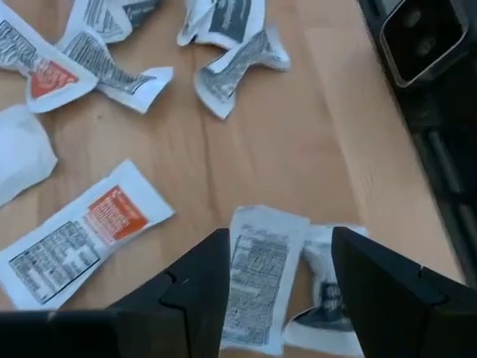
Operator: Supposing the image were spun a quarter turn four times, would the white packet at (42, 268) lie to the right or left of the small packet at (260, 51)?
Robot: left
Operator: Looking at this photo's reflection in a mirror, which side of the picture is the white packet at (42, 268) on, left or right?
Robot: right
